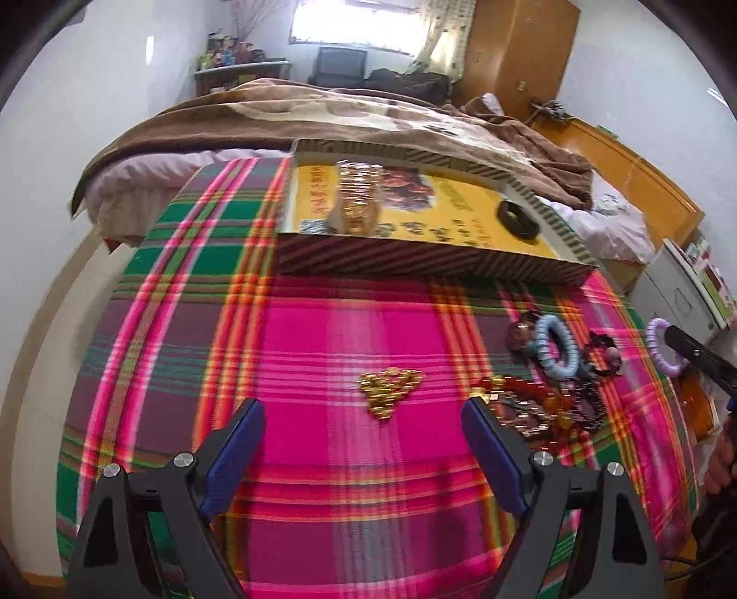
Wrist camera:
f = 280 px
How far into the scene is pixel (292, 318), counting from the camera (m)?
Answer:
0.170 meters
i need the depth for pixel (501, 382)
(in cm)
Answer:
15.8 centimeters
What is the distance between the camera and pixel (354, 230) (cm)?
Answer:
19.4 centimeters
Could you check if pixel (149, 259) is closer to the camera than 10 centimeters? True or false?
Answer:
false
